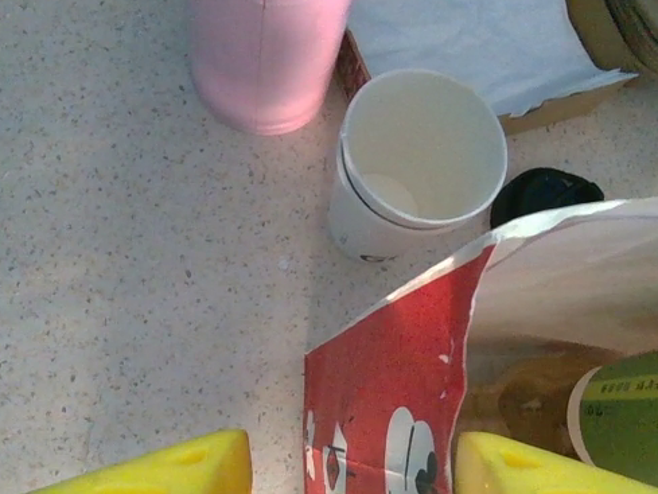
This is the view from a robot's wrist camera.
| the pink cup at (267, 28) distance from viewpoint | 0.28 meters. |
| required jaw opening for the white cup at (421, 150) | 0.09 meters. |
